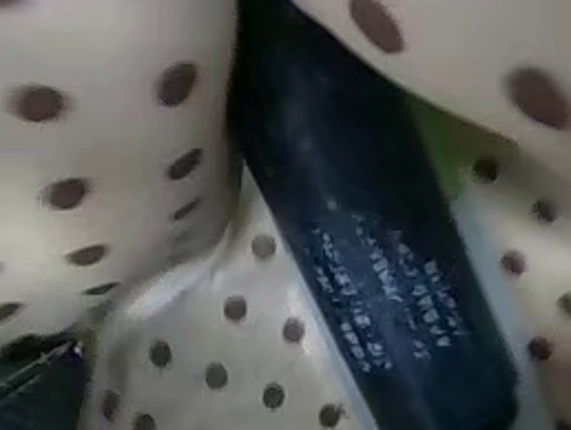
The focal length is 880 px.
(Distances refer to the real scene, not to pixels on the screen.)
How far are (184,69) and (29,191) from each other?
1.8 cm

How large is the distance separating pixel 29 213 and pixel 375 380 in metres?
0.049

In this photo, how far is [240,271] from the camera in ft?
0.404

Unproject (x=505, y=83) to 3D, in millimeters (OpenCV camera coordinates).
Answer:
(17, -10, 67)

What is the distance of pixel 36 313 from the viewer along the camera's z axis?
3.82 inches

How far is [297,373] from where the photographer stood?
0.125 metres

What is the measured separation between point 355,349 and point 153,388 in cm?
2.9

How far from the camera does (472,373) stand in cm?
11.0

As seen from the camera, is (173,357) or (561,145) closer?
(561,145)

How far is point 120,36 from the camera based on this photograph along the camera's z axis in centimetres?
7.2

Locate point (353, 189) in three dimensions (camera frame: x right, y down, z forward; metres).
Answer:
(0.008, -0.003, 0.104)

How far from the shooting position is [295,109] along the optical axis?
10.1 cm

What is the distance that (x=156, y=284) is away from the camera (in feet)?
0.384

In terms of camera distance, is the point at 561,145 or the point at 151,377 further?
the point at 151,377

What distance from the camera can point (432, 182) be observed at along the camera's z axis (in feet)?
0.362

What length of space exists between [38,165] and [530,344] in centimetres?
7.6

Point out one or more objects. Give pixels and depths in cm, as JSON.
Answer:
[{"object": "thin black marker", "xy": [375, 278], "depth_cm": 10.8}]
